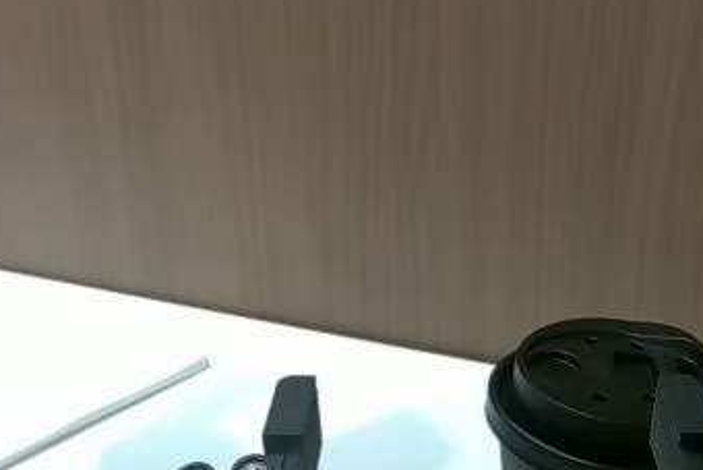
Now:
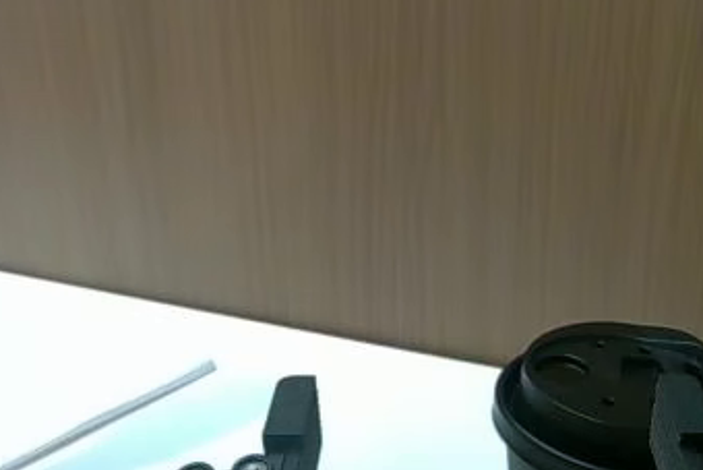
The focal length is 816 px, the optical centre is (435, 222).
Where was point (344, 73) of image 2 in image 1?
[338, 70]
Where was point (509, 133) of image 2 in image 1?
[503, 130]
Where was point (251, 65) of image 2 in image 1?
[245, 62]
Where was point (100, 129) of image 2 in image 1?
[94, 127]
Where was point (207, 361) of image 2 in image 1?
[201, 358]
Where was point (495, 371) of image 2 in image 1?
[487, 367]
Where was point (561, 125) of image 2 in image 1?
[555, 122]
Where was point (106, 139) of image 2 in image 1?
[100, 137]
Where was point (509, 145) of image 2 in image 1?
[503, 143]
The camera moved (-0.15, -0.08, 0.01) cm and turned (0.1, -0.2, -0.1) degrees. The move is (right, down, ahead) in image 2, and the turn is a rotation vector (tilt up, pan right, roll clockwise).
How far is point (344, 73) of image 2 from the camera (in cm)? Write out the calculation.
In image 1: (338, 70)
Lens distortion: small
With the camera's turn undone = (338, 70) rotated by (-0.1, 0.2, 0.1) degrees = (341, 71)
Parallax in x = 341 - 344 = -3 px, too small to triangulate
Depth by eye: about 45.9 cm
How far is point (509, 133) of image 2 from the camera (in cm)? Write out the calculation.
In image 1: (503, 130)
Lens distortion: small
With the camera's turn undone = (503, 130) rotated by (-0.1, 0.2, 0.1) degrees = (506, 132)
Parallax in x = 506 - 509 = -3 px, too small to triangulate
Depth by eye: about 44.1 cm
